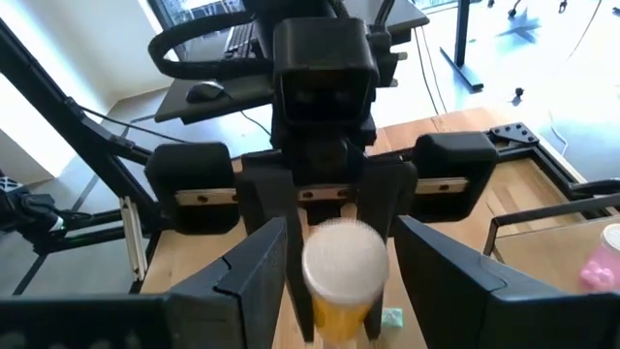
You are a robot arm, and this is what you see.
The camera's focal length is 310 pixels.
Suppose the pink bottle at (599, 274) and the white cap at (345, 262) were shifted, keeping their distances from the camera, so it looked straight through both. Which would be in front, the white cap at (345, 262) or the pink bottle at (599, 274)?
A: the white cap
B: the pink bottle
A

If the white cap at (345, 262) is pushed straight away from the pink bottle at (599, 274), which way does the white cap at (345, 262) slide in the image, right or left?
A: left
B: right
A

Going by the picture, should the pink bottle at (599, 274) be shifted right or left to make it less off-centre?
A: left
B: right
A

